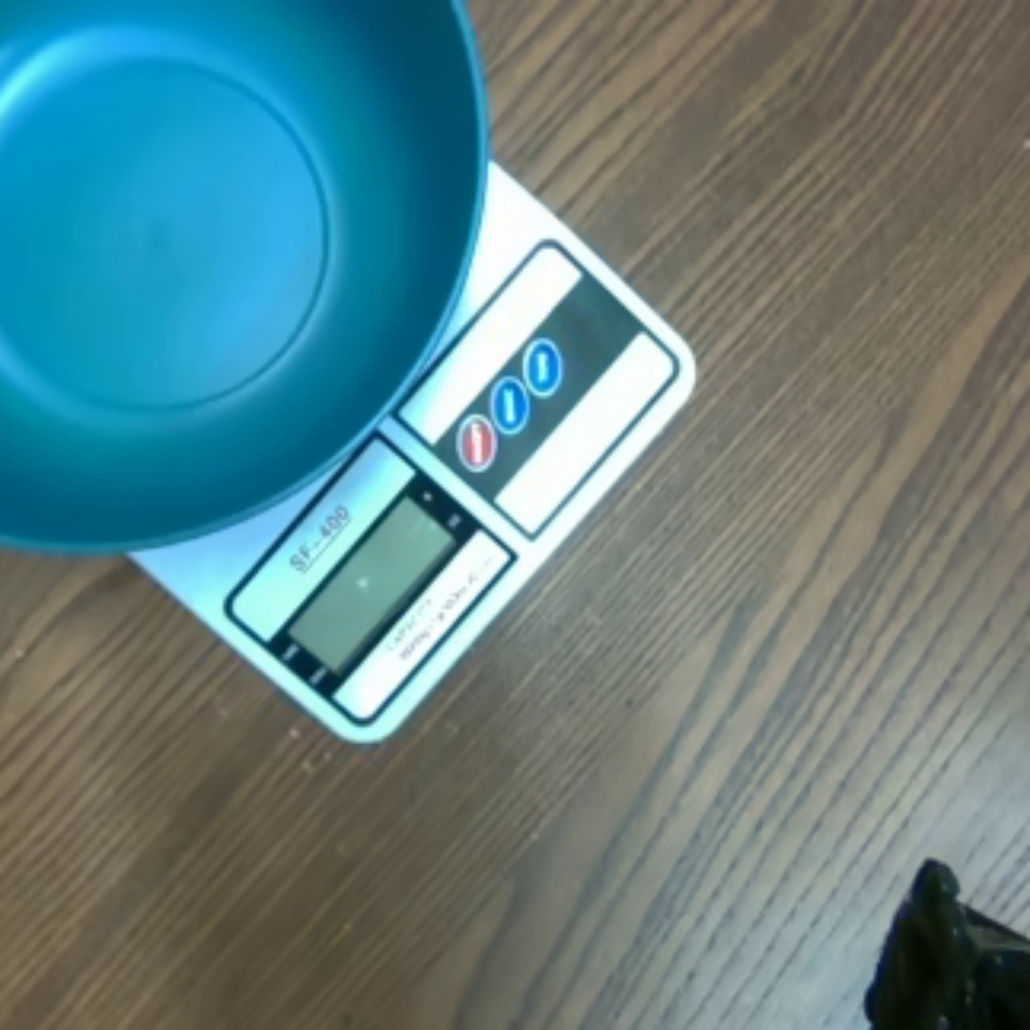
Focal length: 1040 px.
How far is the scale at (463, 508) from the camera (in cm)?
29.9
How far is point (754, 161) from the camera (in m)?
0.313
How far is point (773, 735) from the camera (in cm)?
31.7
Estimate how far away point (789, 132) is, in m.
0.313
